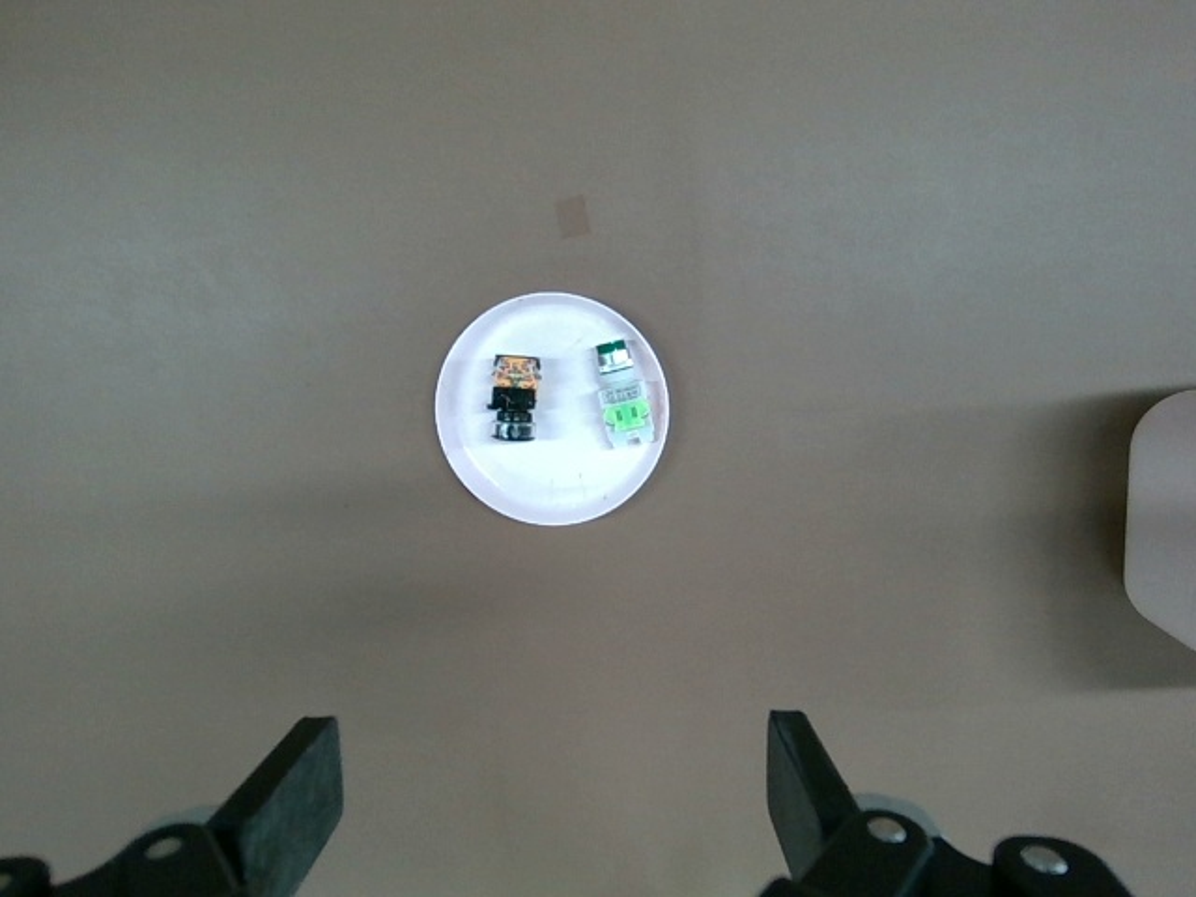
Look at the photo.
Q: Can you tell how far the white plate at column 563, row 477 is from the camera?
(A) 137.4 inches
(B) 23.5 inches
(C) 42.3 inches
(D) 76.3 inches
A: B
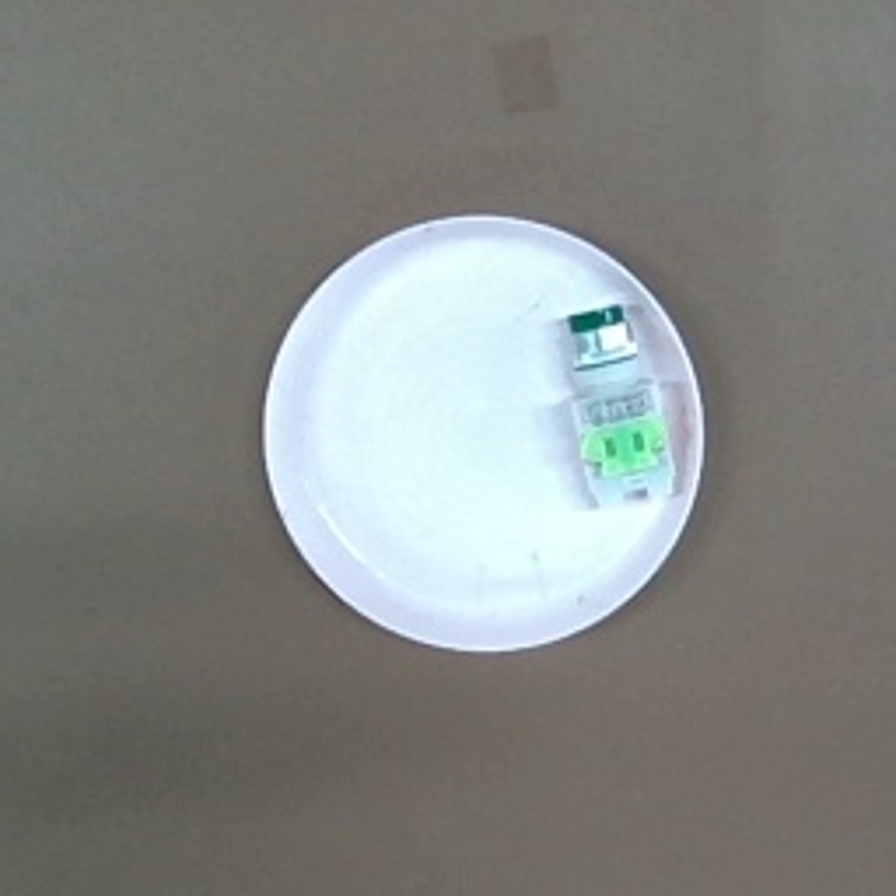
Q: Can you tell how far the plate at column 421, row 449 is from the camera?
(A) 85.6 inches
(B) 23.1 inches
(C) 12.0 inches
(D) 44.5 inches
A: B
